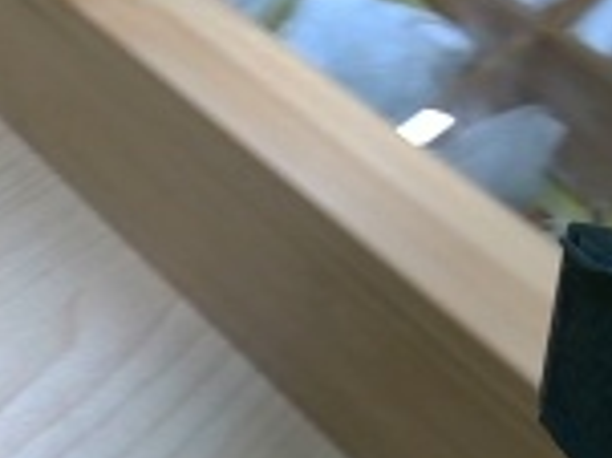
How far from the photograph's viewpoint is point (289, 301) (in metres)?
0.19

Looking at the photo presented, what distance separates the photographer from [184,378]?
23.0 centimetres

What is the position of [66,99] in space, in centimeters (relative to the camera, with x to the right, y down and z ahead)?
(-6.1, -3.3, 22.3)

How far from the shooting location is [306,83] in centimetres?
17.9

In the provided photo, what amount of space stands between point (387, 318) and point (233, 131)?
46 millimetres

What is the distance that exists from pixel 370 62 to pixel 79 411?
0.11 metres

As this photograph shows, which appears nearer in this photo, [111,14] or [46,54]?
[111,14]

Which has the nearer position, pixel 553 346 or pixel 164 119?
pixel 553 346

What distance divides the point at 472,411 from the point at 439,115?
0.225 ft

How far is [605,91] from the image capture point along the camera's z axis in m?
0.20

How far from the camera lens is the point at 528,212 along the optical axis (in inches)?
8.43

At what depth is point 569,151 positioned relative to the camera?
0.21 m

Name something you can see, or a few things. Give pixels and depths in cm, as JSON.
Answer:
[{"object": "wooden tea box", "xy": [301, 257], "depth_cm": 17.9}]

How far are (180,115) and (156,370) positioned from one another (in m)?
0.08

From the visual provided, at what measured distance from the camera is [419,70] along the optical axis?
21.1 centimetres

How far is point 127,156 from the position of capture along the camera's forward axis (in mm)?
216

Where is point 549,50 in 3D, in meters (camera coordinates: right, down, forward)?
(0.053, -0.039, 0.206)

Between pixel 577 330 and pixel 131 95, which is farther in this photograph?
pixel 131 95
